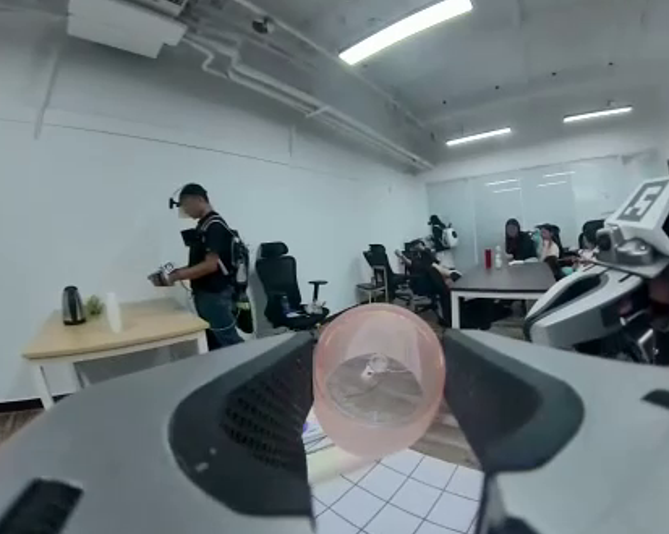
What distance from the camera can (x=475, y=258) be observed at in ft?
15.737

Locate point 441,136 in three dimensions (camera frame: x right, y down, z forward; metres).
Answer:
(2.435, -2.964, 4.725)

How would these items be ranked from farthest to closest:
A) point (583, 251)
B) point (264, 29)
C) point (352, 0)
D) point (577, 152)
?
point (577, 152) > point (583, 251) > point (352, 0) > point (264, 29)

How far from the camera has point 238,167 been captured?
96.42 inches

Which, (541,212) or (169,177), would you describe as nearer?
(169,177)

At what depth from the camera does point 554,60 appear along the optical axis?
193.3 centimetres

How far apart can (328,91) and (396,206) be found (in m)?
2.608

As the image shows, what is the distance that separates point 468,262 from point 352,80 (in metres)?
4.360

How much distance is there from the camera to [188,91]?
192.7cm

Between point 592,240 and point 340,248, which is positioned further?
point 340,248

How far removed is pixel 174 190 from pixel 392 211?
3.771 meters

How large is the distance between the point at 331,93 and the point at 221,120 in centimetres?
174.5

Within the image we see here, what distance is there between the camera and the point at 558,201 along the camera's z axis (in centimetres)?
341.4

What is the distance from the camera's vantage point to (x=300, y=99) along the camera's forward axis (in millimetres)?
2388

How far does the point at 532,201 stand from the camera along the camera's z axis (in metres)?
3.786

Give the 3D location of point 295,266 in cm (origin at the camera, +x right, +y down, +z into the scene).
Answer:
(-45.0, -0.4, 287.0)

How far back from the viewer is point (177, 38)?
51.05 inches

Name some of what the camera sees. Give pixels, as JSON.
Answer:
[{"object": "cup", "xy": [378, 377]}]
